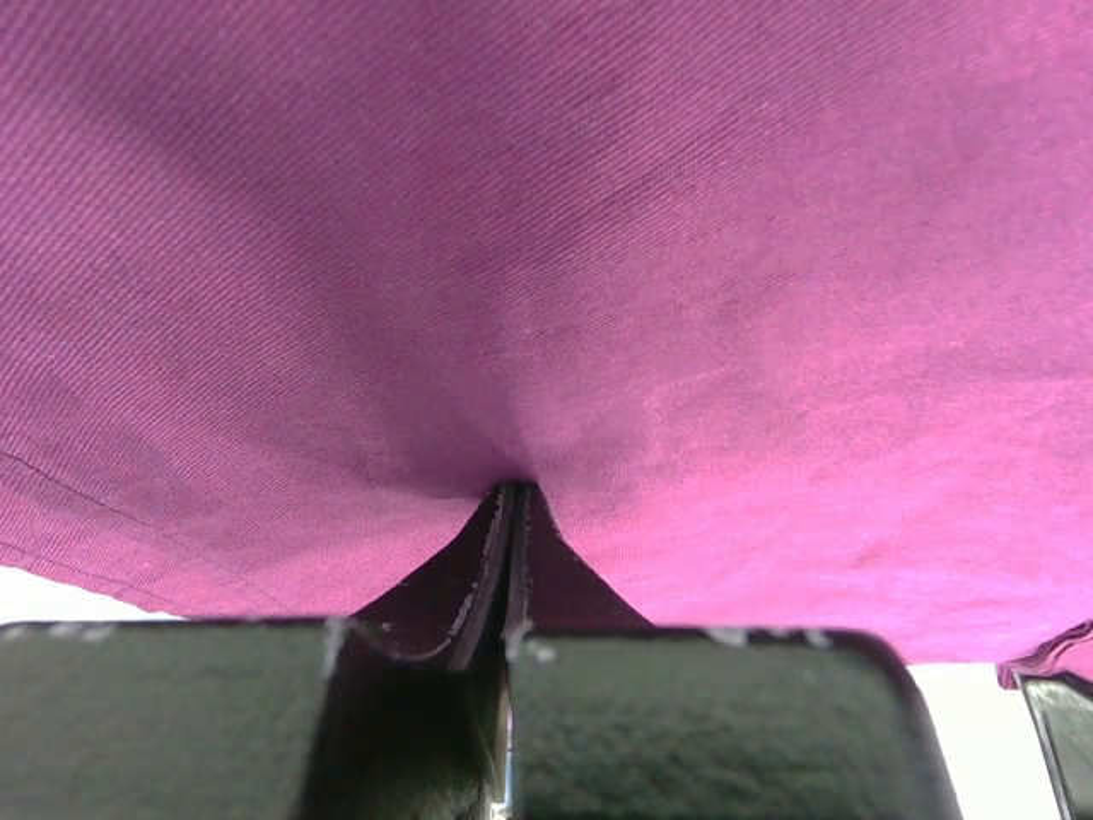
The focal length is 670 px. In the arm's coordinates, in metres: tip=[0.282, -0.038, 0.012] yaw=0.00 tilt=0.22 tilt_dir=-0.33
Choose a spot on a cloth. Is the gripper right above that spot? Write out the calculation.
Cloth: pixel (726, 272)
Where the gripper would land: (520, 495)
Offset right in the picture ≈ 0.032 m
Offset up in the picture ≈ 0.065 m
Picture right, in the arm's axes = (cos(yaw), sin(yaw)) = (cos(0.00), sin(0.00)) = (1.000, 0.000)
Picture up, in the arm's axes = (-sin(yaw), cos(yaw)) = (0.000, 1.000)
Move = offset right · picture right + offset up · picture up = 0.032 · (1.000, 0.000) + 0.065 · (0.000, 1.000) = (0.032, 0.065) m
Goal = tip + move = (0.282, -0.038) + (0.032, 0.065) = (0.314, 0.027) m
Distance to move = √(0.032² + 0.065²) = 0.072 m
Lined up (within 0.02 m)? 0.072 ≥ 0.02, so no
